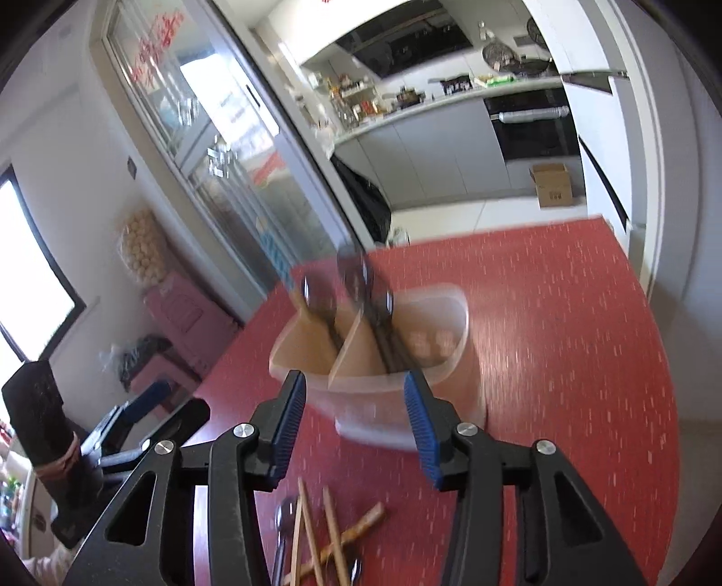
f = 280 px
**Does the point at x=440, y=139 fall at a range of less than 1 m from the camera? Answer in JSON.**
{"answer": false}

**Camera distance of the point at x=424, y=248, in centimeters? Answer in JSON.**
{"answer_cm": 53.2}

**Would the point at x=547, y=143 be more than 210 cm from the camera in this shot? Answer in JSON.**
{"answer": false}

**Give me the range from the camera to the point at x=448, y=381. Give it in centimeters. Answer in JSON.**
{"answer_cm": 14.9}

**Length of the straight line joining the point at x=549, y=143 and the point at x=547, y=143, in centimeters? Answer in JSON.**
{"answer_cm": 1.6}

